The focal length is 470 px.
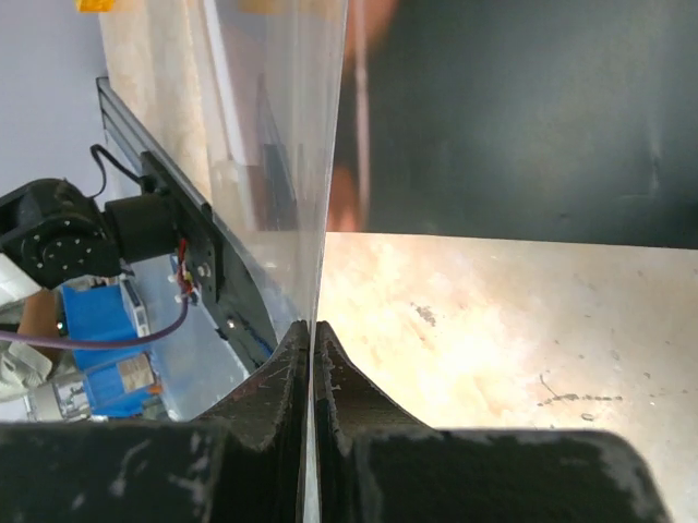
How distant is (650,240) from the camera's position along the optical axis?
0.13 metres

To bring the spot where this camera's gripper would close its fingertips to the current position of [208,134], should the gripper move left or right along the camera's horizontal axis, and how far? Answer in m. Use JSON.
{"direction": "left", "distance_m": 0.097}

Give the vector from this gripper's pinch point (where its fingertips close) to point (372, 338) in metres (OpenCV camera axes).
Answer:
(0.024, 0.019, 0.103)

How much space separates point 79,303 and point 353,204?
2.421 ft

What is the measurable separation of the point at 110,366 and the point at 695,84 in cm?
84.7

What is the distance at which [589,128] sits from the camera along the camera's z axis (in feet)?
0.43

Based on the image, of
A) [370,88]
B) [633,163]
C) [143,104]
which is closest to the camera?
[633,163]

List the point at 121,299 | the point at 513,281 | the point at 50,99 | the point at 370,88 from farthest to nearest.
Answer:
the point at 121,299
the point at 50,99
the point at 370,88
the point at 513,281

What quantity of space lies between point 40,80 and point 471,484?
0.73 m

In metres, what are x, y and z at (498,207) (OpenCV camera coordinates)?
(0.050, -0.018, 0.161)

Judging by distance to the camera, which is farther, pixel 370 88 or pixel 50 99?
pixel 50 99

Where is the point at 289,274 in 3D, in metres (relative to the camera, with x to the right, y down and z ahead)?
(-0.040, 0.008, 0.314)

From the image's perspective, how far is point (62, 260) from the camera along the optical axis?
1.247 feet

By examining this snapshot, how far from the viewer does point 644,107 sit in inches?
4.75

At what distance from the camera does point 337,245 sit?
0.836 feet

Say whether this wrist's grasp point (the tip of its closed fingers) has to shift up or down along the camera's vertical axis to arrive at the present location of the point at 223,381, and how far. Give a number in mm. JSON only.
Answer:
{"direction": "down", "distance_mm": 107}

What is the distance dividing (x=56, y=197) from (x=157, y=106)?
12.9 cm

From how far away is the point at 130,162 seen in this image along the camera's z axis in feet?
1.90

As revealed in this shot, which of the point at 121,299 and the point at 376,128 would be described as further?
the point at 121,299

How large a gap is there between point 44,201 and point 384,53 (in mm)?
332

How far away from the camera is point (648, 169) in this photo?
123mm

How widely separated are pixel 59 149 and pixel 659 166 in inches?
28.67

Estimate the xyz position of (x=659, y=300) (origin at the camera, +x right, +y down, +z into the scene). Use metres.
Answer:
(0.084, 0.011, 0.131)

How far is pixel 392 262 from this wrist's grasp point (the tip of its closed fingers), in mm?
82

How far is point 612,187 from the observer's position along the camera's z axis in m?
0.13

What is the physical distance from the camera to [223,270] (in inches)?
16.09

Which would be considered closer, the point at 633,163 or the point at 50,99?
the point at 633,163
